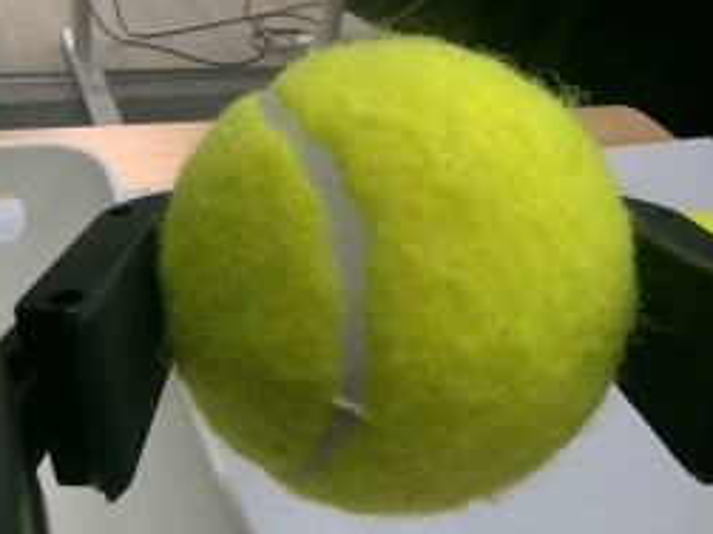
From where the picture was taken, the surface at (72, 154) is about 9.0 in away.
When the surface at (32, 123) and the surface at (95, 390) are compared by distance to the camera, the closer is the surface at (95, 390).
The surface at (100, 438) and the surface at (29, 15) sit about 87.3 in from each other.
